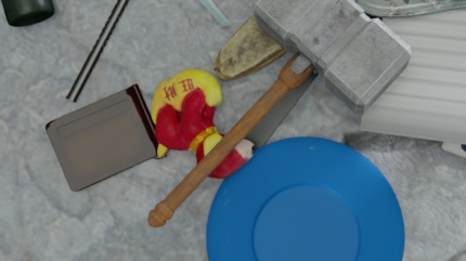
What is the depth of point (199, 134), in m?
1.087
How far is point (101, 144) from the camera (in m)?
1.135
